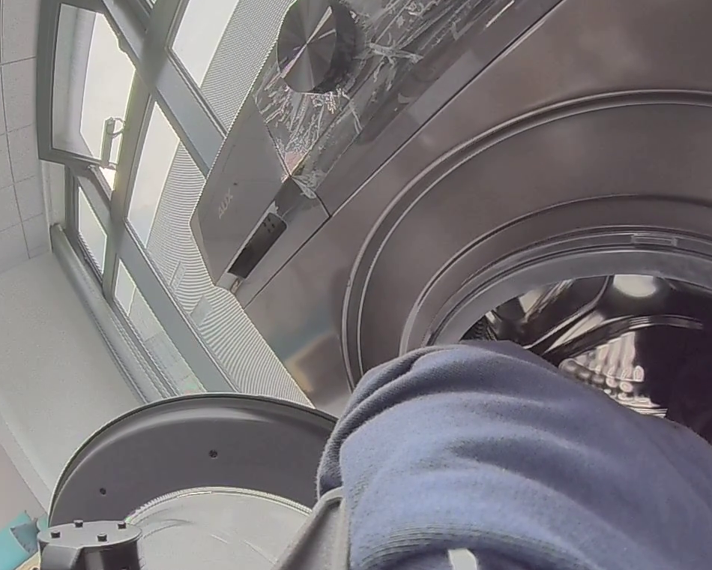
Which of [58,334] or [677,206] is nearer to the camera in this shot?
[677,206]

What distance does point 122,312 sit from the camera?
3422 mm

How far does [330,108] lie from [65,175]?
375.4cm

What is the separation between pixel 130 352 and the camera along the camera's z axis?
3.293m

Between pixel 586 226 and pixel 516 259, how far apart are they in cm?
4.3

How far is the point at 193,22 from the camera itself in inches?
52.53

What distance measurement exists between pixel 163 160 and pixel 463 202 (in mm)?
2053

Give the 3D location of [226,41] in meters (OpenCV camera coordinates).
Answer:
(-0.493, -0.919, 1.289)

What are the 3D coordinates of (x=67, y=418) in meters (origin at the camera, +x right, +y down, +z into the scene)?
(-2.413, 1.104, 2.702)

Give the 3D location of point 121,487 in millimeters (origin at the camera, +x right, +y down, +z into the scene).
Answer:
(-224, 192, 312)

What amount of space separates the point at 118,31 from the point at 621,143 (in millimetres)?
2059

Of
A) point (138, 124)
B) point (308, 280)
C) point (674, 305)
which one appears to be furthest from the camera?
point (138, 124)

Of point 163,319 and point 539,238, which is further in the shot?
point 163,319

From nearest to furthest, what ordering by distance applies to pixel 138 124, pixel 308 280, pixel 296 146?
pixel 296 146, pixel 308 280, pixel 138 124

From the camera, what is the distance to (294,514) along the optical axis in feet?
1.052

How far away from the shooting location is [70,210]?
10.480 feet

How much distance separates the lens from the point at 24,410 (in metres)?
2.485

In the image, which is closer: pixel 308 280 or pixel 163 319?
pixel 308 280

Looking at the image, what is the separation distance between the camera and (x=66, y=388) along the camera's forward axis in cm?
284.1

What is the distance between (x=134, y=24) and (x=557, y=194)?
2.039 metres

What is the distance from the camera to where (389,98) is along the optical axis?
0.199 meters

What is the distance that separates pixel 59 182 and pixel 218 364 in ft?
7.307

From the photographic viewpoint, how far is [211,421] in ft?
1.065
